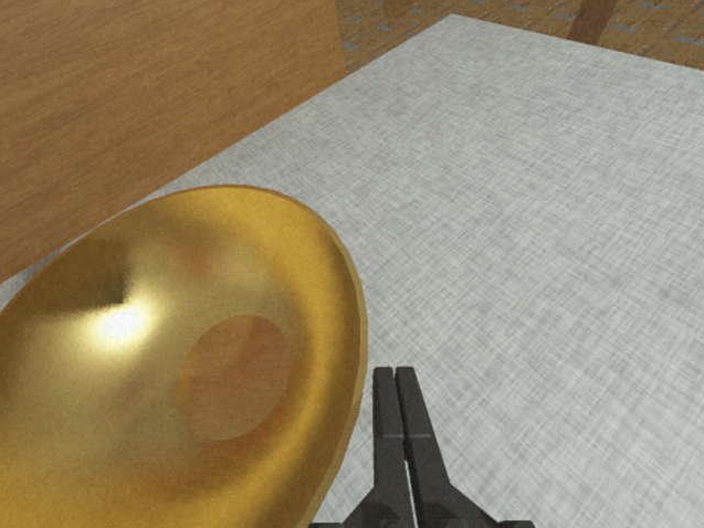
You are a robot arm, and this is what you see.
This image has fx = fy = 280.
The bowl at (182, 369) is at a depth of eighteen centimetres.
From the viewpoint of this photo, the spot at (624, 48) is one hundred seventy-four centimetres away.
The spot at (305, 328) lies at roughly eighteen centimetres from the camera.
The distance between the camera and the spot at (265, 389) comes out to sixteen centimetres.
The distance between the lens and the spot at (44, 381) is fourteen centimetres.
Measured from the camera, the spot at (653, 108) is twenty-four centimetres away.
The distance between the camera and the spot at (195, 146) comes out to fifty-five centimetres.
